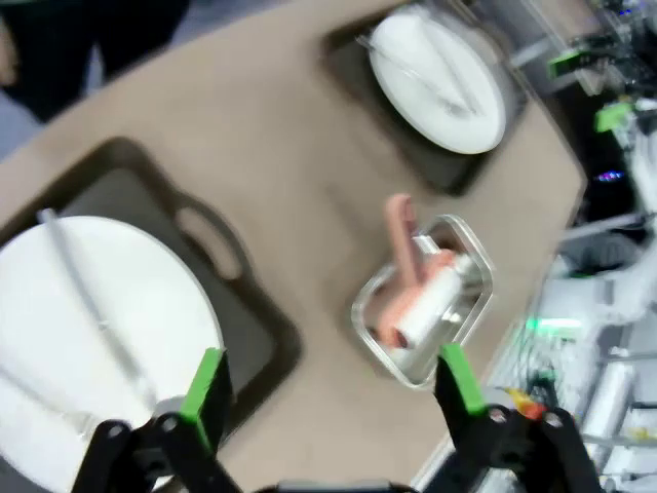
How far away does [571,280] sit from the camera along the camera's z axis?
753 mm

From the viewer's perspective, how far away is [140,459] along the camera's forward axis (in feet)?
0.280

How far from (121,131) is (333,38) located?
316mm

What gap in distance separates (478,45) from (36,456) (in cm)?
92.1

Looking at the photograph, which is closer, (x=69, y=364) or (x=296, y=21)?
(x=69, y=364)

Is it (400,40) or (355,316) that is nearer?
(355,316)

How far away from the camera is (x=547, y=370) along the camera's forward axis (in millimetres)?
724

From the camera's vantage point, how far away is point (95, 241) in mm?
288

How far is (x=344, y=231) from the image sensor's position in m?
0.424

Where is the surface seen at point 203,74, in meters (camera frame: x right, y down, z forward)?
(-0.144, -0.207, 0.384)

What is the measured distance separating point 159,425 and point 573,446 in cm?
11.5

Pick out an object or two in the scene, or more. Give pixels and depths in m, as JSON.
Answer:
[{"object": "plate", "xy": [153, 297], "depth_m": 0.306}]

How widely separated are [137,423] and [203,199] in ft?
0.744

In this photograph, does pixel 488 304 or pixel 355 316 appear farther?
pixel 488 304

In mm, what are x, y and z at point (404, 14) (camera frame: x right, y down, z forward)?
(135, -414, 551)

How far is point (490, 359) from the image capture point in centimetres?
48.7

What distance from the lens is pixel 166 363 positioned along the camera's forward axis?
0.303m

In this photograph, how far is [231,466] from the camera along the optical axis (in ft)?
1.050
